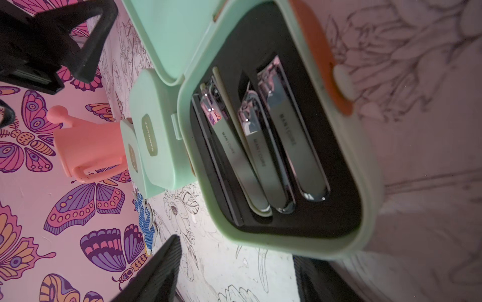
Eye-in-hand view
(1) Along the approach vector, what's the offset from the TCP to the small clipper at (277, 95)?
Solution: 0.9 centimetres
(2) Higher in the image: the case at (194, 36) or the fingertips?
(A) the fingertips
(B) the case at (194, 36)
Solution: B
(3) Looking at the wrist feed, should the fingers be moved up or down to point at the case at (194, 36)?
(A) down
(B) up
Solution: B
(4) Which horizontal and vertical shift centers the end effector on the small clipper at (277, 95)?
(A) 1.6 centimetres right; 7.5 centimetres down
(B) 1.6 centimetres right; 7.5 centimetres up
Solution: B
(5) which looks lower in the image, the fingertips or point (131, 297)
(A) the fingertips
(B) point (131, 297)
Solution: B
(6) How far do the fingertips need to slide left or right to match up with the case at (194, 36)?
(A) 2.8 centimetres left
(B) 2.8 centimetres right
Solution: A
